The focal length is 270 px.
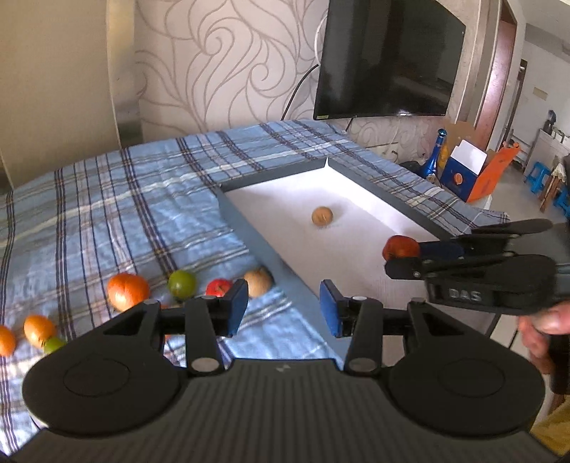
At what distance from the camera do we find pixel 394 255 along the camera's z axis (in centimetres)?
21.5

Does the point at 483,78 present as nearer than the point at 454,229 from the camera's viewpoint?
No

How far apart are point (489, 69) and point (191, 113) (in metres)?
2.050

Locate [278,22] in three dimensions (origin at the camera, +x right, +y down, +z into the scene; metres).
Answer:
(-0.015, -0.515, 0.542)

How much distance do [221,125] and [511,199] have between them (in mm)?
2989

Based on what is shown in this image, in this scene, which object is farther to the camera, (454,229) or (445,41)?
(445,41)

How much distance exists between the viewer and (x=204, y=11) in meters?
0.432

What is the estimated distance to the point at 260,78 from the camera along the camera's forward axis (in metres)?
0.624

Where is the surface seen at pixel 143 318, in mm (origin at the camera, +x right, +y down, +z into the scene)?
(-48, 32, 78)

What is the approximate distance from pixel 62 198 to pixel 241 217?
304mm

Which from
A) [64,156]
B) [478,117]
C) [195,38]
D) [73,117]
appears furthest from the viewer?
[478,117]

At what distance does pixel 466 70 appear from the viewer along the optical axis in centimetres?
119.3

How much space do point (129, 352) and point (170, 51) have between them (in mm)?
607

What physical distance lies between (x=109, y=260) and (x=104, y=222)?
0.074m

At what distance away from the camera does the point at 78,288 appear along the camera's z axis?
0.688ft

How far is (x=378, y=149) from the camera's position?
1090 millimetres

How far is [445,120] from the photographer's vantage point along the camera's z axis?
53.08 inches

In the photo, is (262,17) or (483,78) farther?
(483,78)

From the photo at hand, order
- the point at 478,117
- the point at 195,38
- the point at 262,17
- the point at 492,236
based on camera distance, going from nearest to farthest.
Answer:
1. the point at 492,236
2. the point at 195,38
3. the point at 262,17
4. the point at 478,117

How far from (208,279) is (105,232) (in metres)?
0.158

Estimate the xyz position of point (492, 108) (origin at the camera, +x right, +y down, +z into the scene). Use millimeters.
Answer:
(2013, -1119, 1811)

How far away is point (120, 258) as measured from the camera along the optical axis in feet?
0.820

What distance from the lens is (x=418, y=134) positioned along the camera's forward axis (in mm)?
1241
